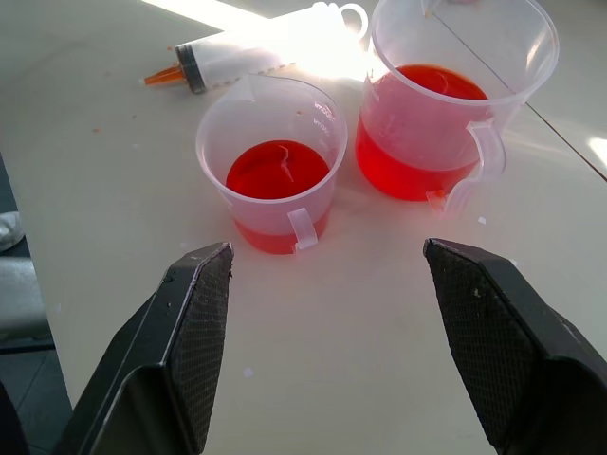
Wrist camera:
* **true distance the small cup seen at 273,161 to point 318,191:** 6.5 cm
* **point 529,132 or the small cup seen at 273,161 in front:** The small cup seen at 273,161
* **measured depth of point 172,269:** 7.6 cm
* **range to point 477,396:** 7.4 cm
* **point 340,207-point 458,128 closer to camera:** Point 458,128
